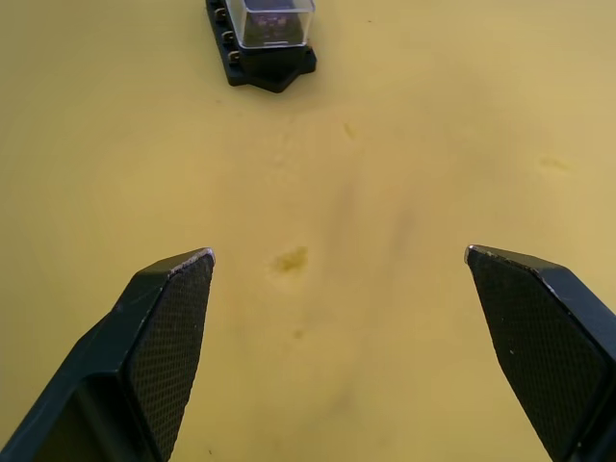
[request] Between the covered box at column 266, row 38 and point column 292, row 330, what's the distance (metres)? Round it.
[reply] 0.15 m
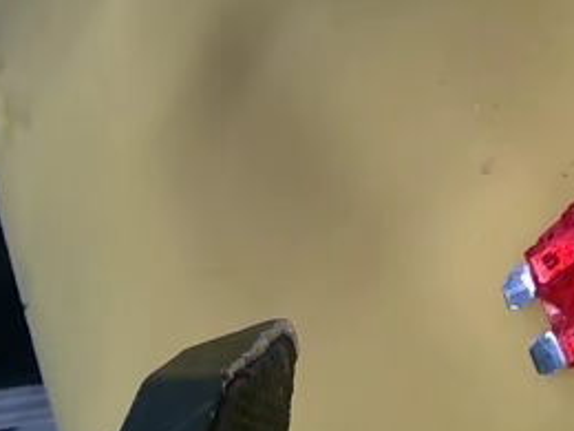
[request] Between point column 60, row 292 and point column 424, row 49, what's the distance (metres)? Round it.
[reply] 0.15 m
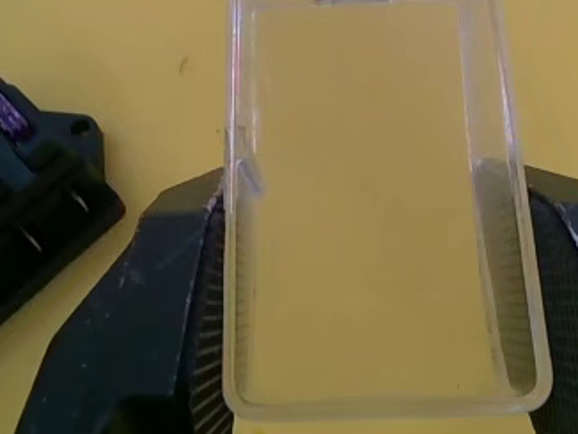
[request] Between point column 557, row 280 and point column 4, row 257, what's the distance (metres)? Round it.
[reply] 0.14 m
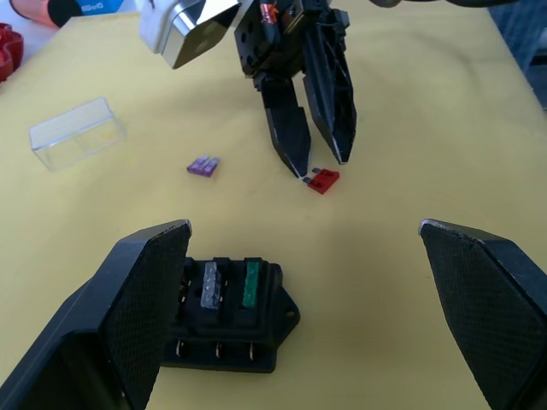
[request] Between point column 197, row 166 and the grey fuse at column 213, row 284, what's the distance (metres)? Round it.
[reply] 0.12 m
